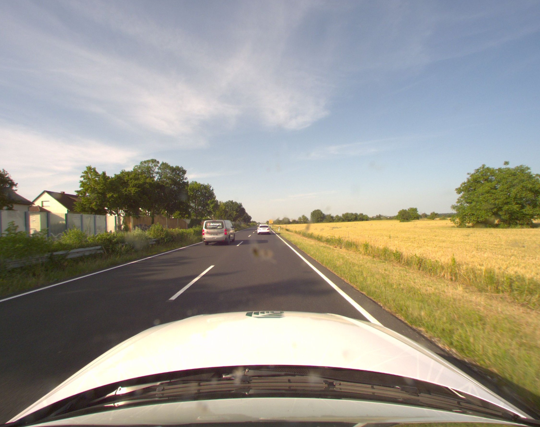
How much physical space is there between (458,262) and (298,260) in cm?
599

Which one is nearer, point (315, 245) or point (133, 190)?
point (315, 245)

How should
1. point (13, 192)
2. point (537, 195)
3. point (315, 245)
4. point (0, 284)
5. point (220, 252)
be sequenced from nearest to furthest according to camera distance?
1. point (0, 284)
2. point (220, 252)
3. point (315, 245)
4. point (13, 192)
5. point (537, 195)

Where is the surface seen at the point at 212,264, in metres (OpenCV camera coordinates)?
(-2.23, 1.95, 8.77)

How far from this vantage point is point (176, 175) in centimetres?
4857

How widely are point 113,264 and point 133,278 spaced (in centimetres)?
352

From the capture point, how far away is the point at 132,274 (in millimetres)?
7213

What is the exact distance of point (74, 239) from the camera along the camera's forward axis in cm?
886

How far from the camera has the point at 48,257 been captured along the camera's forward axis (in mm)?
7378

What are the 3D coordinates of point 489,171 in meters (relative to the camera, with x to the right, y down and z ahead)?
(33.81, -6.28, 37.79)

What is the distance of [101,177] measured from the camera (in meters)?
31.1

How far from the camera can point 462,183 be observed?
1581 inches

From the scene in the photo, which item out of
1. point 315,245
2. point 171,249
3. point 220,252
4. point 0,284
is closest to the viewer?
point 0,284

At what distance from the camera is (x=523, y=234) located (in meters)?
22.2

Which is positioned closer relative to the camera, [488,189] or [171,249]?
[171,249]

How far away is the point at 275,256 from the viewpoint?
36.3 feet

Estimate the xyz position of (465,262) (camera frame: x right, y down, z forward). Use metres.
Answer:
(7.51, 1.90, 9.25)

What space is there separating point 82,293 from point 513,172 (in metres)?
49.5

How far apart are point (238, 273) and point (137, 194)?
37.3 metres

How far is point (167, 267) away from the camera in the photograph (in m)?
8.37

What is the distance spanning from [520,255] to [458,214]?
117 feet

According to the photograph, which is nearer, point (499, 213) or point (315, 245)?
point (315, 245)

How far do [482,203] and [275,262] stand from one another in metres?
42.6
